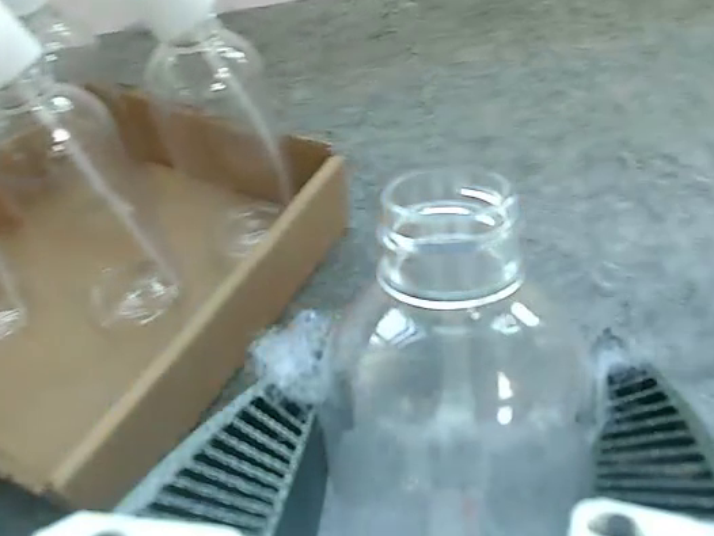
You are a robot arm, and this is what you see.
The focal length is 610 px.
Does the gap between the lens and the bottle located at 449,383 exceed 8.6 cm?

yes

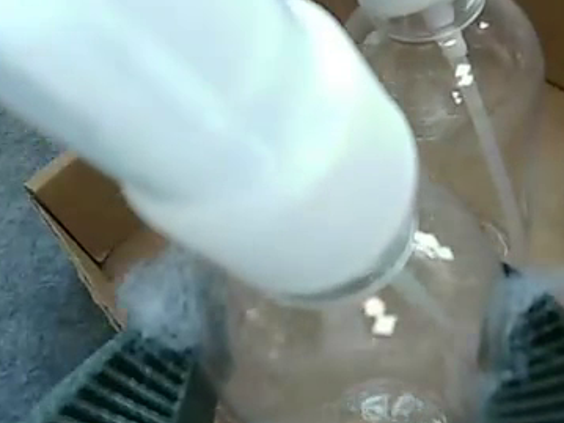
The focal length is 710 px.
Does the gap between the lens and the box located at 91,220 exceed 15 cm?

yes

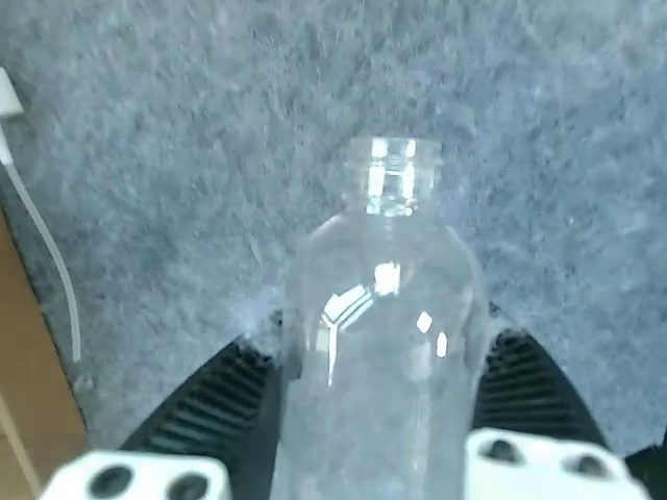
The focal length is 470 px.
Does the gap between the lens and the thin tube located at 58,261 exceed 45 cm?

no

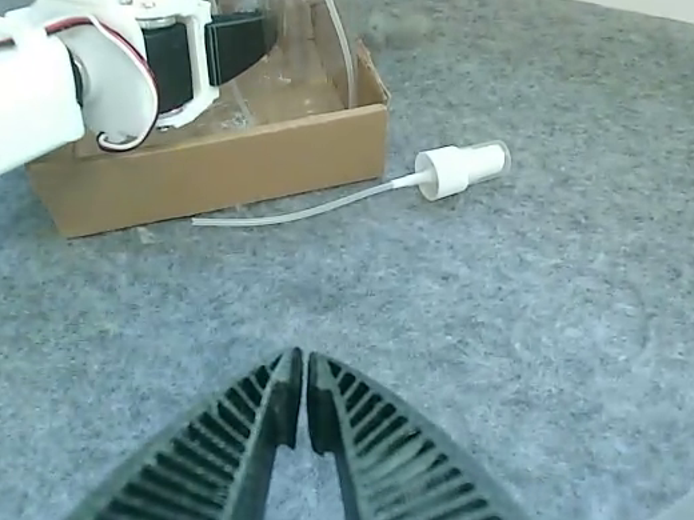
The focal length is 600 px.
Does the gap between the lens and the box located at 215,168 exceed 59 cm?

no

